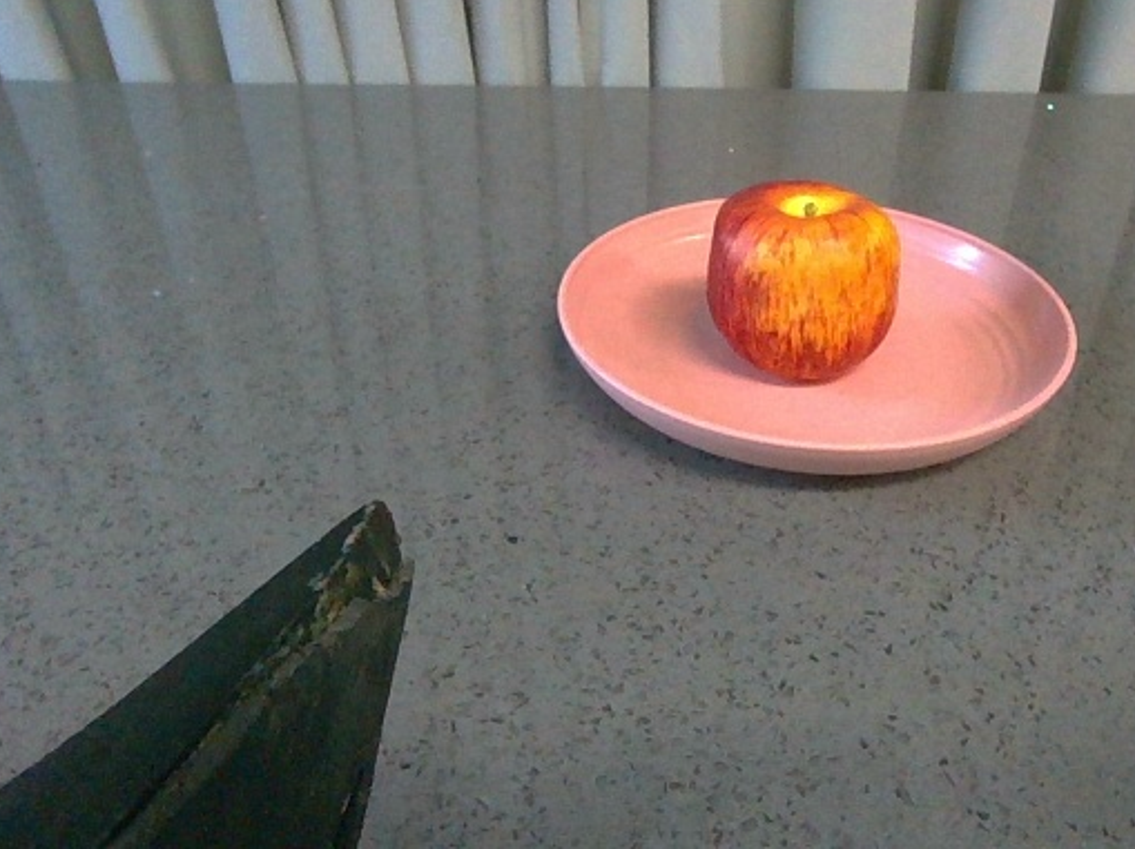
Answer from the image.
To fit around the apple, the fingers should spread 67 millimeters.
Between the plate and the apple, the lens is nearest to the apple.
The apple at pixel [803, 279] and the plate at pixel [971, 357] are 93 millimeters apart.
